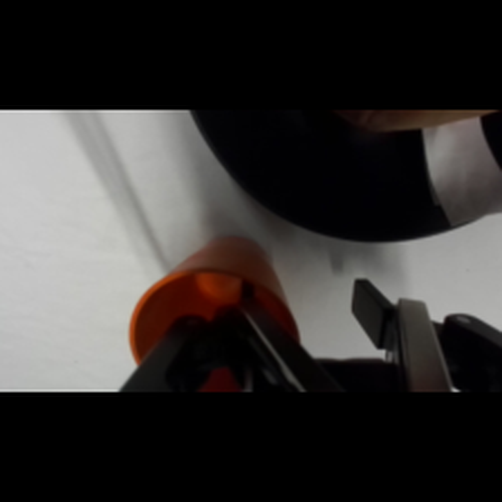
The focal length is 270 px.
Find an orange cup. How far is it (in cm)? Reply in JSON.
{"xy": [184, 294], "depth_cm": 17.9}
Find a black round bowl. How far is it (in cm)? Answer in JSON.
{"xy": [321, 173], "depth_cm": 15.1}
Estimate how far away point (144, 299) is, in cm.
11.9
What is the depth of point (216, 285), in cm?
20.0
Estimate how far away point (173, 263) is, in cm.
19.8
